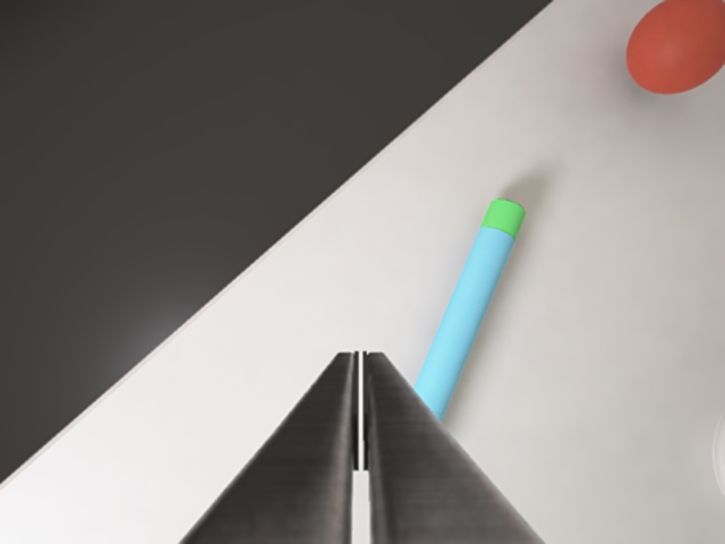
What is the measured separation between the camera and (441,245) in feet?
0.641

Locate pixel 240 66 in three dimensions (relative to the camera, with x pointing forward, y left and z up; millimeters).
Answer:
(887, 241, 407)

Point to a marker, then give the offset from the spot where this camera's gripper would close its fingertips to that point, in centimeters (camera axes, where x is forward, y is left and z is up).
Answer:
(468, 305), offset (7.3, -4.3, 1.2)

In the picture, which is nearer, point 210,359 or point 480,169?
point 210,359

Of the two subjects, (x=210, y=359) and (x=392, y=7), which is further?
(x=392, y=7)

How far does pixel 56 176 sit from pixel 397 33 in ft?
2.377

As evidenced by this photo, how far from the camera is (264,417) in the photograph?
180 mm

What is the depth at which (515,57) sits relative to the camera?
20.6cm

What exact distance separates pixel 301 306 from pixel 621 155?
0.542 ft

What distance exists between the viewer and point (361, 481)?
0.184m

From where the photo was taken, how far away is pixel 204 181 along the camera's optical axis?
864mm

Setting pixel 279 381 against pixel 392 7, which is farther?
pixel 392 7

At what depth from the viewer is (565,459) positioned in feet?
0.653

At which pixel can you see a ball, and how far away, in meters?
[677,45], 0.182 meters

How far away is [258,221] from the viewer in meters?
0.876

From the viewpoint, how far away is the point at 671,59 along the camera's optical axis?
0.606ft

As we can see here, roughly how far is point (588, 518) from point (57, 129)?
98.7 cm

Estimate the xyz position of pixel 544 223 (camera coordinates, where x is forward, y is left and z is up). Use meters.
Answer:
(0.204, -0.083, 0.022)

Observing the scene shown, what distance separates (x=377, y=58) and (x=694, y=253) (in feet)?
2.786
